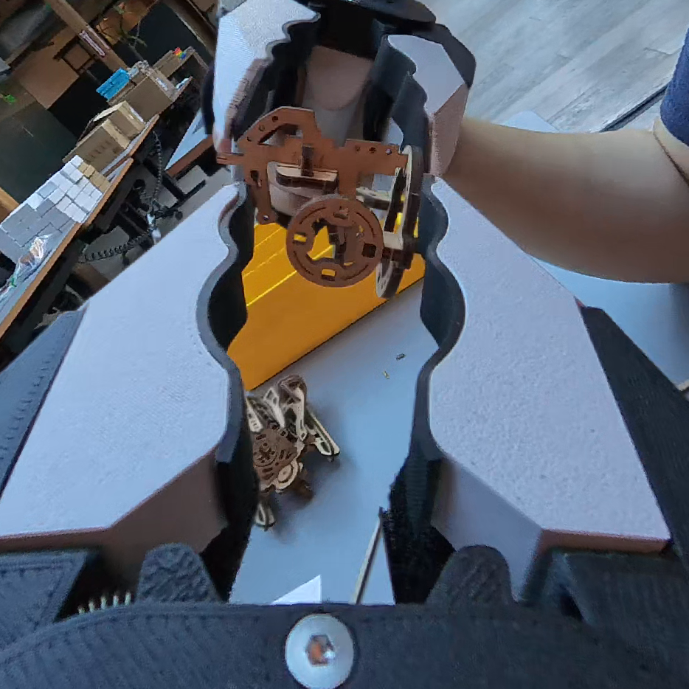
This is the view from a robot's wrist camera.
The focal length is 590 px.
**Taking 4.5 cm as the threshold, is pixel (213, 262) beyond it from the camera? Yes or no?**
Yes

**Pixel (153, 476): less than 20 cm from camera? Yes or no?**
Yes

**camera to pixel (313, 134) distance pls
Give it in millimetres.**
Close to 136 mm.

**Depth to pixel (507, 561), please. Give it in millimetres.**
71 mm or so.

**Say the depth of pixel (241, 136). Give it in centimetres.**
I'd say 13.7 cm.

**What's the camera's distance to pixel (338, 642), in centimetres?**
Its depth is about 5.8 cm.

